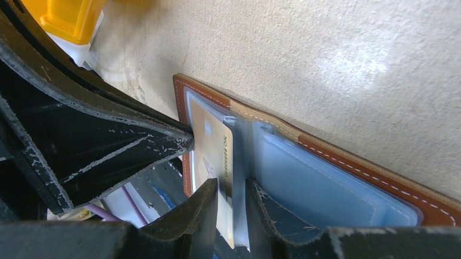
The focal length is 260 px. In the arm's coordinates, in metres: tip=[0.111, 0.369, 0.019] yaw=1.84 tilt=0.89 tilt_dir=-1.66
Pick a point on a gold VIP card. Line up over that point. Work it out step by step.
Gold VIP card: pixel (212, 153)
Spot straight below the gripper: (230, 186)
Gap right in the picture ≈ -0.017 m
Gap up in the picture ≈ 0.013 m
Picture right, in the arm's axes = (cos(yaw), sin(yaw)) = (cos(1.84), sin(1.84)) = (-0.266, 0.964)
Picture up, in the arm's axes = (-sin(yaw), cos(yaw)) = (-0.964, -0.266)
Move = gap right × picture right + gap up × picture up = -0.017 × (-0.266, 0.964) + 0.013 × (-0.964, -0.266) = (-0.008, -0.020) m
New position = tip + move = (0.111, 0.369) + (-0.008, -0.020) = (0.103, 0.349) m
Length of the move = √((-0.008)² + (-0.020)²) = 0.022 m
Already lined up (within 0.02 m)? 0.022 ≥ 0.02, so no
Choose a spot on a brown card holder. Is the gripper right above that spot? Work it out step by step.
Brown card holder: pixel (444, 212)
Spot straight below the gripper: (230, 186)
Gap right in the picture ≈ 0.088 m
Gap up in the picture ≈ 0.040 m (as if seen from straight overhead; perspective puts the point's pixel below the landing spot)
Picture right, in the arm's axes = (cos(yaw), sin(yaw)) = (cos(1.84), sin(1.84)) = (-0.266, 0.964)
Picture up, in the arm's axes = (-sin(yaw), cos(yaw)) = (-0.964, -0.266)
Move = gap right × picture right + gap up × picture up = 0.088 × (-0.266, 0.964) + 0.040 × (-0.964, -0.266) = (-0.062, 0.074) m
New position = tip + move = (0.111, 0.369) + (-0.062, 0.074) = (0.049, 0.443) m
Length of the move = √((-0.062)² + 0.074²) = 0.097 m
Lined up (within 0.02 m)? 0.097 ≥ 0.02, so no
